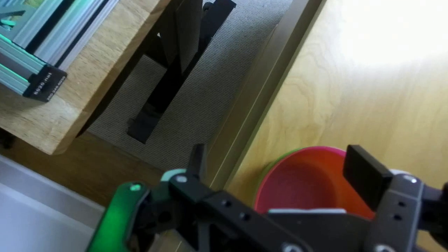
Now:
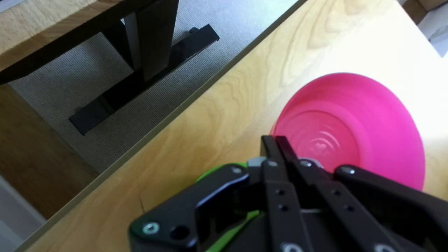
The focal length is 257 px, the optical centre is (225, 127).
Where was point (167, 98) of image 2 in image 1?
[204, 83]
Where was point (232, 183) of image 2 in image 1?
on the gripper
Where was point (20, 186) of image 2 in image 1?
[107, 203]
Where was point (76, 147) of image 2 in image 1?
[140, 156]
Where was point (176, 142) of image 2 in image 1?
[278, 130]
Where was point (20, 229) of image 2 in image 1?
hidden
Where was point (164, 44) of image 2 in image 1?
[194, 32]
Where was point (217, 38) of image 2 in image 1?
[234, 5]
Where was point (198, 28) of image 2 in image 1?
[212, 2]
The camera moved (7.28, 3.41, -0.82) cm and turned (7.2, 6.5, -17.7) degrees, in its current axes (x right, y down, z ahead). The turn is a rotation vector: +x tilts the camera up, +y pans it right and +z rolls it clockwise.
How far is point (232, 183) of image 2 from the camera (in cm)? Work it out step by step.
Match in image 1: it moves with the camera, so can't triangulate
Estimated depth ≈ 11.1 cm
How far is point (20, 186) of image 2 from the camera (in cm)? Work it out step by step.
Match in image 1: (107, 203)
Lens distortion: small
With the camera's turn undone = (107, 203) rotated by (-7.2, -6.5, 17.7) degrees = (39, 196)
Disparity in x = 39 - 20 = 19 px
Pixels from centre = 39 - 225 = -186 px
Depth = (focal length · move right - pixels from centre · move ahead) / disparity = (257 · 7.28 - (-186) · (-0.82)) / 19 = (1870.96 - 152.52) / 19 = 1718.44 / 19 = 90.4 cm
